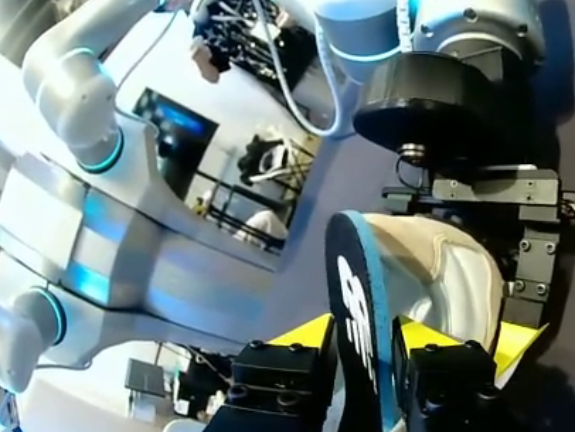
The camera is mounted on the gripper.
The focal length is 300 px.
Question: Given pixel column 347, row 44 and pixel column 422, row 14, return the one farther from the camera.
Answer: pixel column 347, row 44

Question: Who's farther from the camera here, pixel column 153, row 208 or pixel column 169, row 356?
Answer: pixel column 169, row 356

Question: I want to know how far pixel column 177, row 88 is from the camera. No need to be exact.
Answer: 270 centimeters

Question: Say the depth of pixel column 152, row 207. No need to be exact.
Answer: 66 centimeters

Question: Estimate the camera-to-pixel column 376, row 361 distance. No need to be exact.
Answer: 9 centimeters

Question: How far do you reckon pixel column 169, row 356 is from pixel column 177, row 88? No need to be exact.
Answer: 259 centimeters

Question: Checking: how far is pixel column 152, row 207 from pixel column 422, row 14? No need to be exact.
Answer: 66 centimeters

